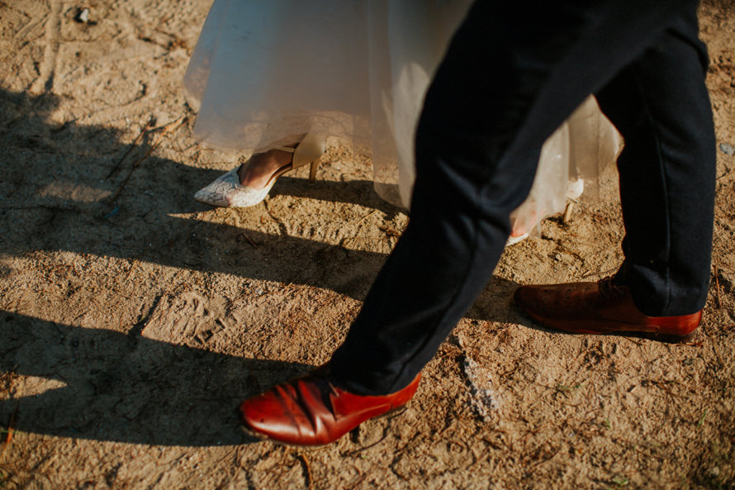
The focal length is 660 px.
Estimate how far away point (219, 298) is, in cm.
102.9
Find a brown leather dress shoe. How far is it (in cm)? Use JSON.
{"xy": [600, 311], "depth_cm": 93.6}
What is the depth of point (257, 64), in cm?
94.8
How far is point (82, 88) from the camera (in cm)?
135.1
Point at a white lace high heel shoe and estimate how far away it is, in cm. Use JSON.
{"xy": [250, 196], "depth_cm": 112.9}
